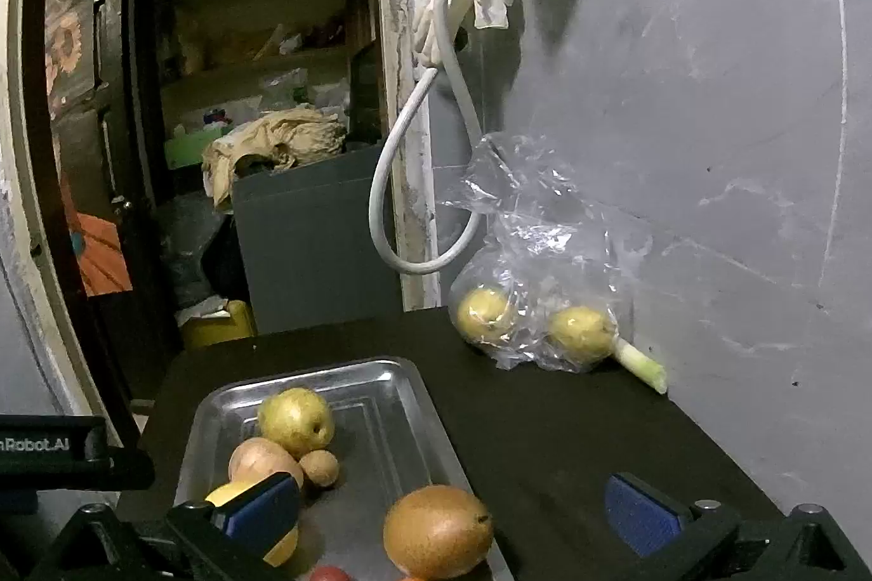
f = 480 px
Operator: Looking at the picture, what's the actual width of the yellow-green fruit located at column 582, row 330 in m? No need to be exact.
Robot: 0.06 metres
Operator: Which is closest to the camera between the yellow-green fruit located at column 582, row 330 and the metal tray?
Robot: The metal tray
